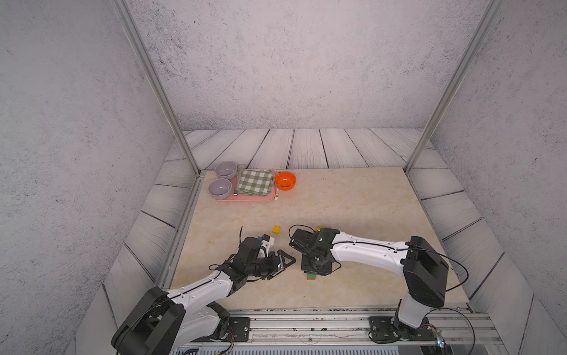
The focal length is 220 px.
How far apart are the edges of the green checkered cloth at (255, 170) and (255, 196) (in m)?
0.157
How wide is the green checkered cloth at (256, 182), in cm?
18.1
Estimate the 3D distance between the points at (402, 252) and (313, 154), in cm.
79.3
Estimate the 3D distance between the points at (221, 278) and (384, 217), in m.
0.767
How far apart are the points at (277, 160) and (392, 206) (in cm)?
63.5
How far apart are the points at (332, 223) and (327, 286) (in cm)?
27.8
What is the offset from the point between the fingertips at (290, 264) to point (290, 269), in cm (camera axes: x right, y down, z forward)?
0.1, 4.1, 6.5
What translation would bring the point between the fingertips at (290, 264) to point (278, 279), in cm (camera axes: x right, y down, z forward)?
-4.3, 7.0, 3.8
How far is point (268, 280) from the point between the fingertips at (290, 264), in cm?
9.6
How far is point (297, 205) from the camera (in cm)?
108.7
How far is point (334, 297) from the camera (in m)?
0.818
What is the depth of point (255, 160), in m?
1.230
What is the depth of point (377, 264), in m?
0.511
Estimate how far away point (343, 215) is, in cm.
105.0
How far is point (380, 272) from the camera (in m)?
0.877
